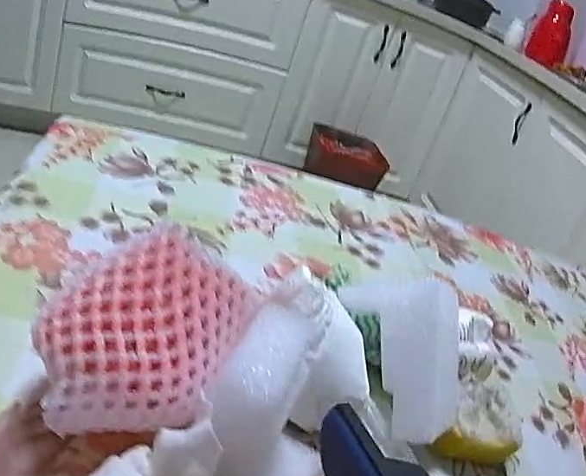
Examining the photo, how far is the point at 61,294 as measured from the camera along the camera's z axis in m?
0.222

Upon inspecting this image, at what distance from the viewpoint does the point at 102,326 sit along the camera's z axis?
21.1cm

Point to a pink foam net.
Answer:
[132, 333]

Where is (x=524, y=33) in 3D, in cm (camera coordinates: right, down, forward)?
(83.0, -69.2, 162.4)

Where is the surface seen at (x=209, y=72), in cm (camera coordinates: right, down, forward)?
(-25.0, -53.9, 166.2)

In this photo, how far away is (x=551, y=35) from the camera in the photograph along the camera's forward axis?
150.1 cm

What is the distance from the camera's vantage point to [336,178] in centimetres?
169.9

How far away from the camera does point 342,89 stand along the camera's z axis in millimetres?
1761

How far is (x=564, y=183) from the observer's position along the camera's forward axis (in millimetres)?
1233

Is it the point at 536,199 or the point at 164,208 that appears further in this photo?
the point at 536,199

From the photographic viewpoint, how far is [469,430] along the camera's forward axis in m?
0.297

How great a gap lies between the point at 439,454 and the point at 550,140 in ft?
4.053

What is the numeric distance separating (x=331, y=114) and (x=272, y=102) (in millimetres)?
212

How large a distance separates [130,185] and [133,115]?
1367mm

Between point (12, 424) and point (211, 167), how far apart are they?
0.343m

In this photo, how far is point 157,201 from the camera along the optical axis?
1.418 ft

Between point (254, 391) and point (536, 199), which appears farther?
point (536, 199)

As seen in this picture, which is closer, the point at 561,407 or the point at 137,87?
the point at 561,407
